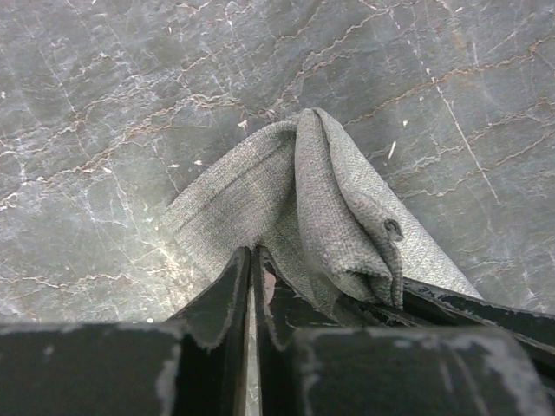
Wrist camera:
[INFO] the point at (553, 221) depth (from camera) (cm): 18
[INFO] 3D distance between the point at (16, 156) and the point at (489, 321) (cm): 18
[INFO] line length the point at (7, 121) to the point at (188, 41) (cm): 9
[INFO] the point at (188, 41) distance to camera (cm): 16
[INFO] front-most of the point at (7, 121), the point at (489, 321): point at (489, 321)
